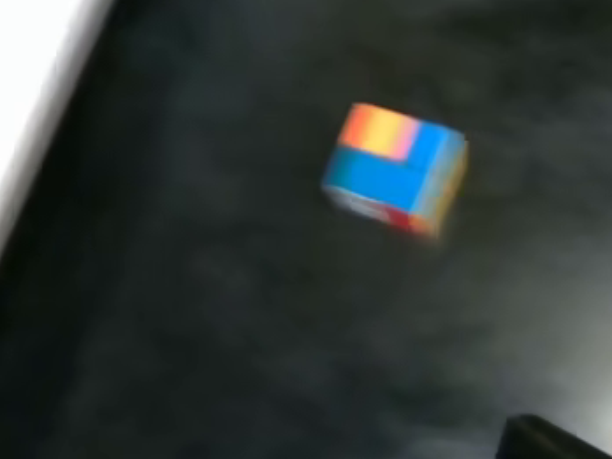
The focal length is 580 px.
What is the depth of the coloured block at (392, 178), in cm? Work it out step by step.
Actual size ≈ 5.9 cm
Opposite edges: (378, 219), (414, 118)
Apparent size = √((414 − 378)² + (219 − 118)²) = 107 px
Distance from the camera = focal length × actual size ÷ apparent size = 580 × 5.9 ÷ 107 = 32.0 cm
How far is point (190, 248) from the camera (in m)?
0.394
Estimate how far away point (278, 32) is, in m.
0.404
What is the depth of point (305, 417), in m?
0.343
